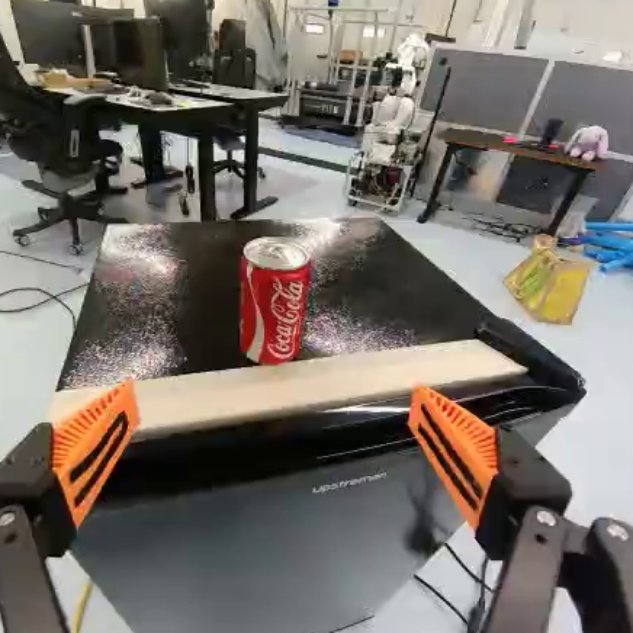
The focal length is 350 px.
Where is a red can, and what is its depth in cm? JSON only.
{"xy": [275, 304], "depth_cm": 28.0}
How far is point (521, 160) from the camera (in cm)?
279.2
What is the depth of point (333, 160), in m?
3.981
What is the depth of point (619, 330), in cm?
186.4
